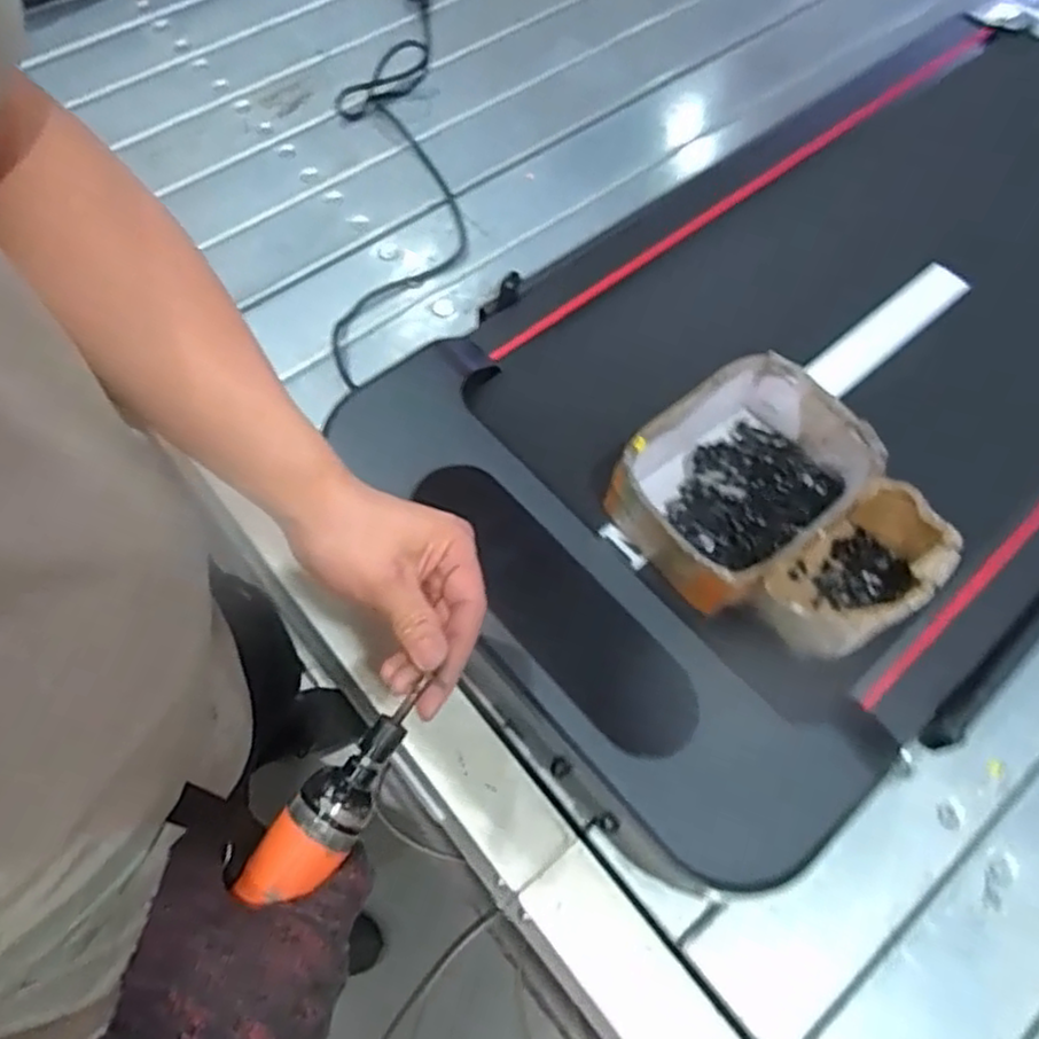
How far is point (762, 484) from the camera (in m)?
0.57
